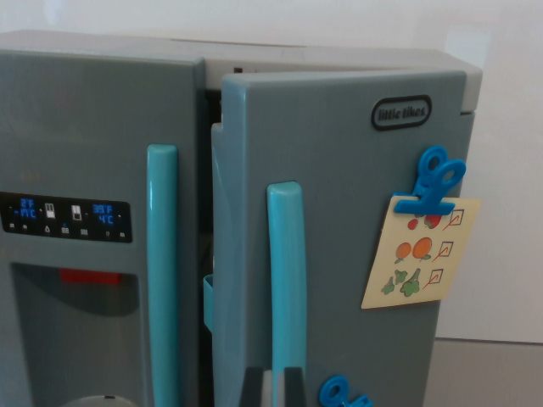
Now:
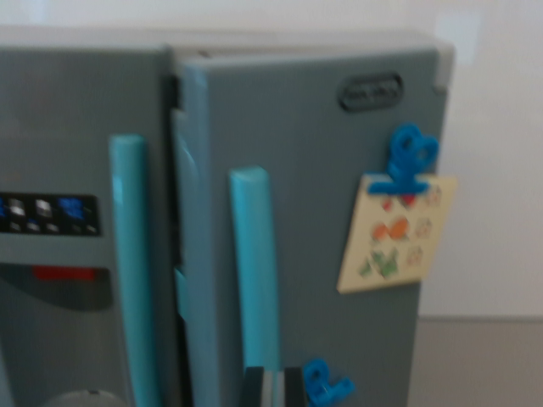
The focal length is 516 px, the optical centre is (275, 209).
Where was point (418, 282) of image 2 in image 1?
[438, 302]
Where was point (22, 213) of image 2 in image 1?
[54, 217]
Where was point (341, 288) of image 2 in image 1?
[365, 305]
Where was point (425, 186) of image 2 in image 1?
[450, 208]
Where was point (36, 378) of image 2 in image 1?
[55, 381]
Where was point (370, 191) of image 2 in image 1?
[398, 211]
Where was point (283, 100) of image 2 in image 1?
[319, 118]
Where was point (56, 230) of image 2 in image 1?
[87, 234]
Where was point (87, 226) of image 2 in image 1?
[119, 233]
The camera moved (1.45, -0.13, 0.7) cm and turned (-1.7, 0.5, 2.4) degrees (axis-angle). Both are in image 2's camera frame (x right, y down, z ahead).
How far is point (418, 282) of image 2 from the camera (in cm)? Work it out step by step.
Same point in image 1: (438, 302)
Lens distortion: small
Without the rotation = (438, 302) rotated by (1.7, -0.5, -2.4) degrees = (436, 279)
Disparity in x = 436 - 418 = 18 px
Pixels from centre = 436 - 275 = 161 px
Depth = (focal length * move right - pixels from centre * move ahead) / disparity = (516 * 1.45 - 161 * 0.7) / 18 = (748.2 - 112.7) / 18 = 635.5 / 18 = 35.3 cm
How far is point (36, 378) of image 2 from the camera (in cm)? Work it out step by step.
Same point in image 1: (55, 381)
Lens distortion: small
Without the rotation = (55, 381) rotated by (1.7, -0.5, -2.4) degrees = (59, 374)
Disparity in x = 59 - 36 = 23 px
Pixels from centre = 59 - 275 = -216 px
Depth = (focal length * move right - pixels from centre * move ahead) / disparity = (516 * 1.45 - (-216) * 0.7) / 23 = (748.2 - (-151.2)) / 23 = 899.4 / 23 = 39.1 cm
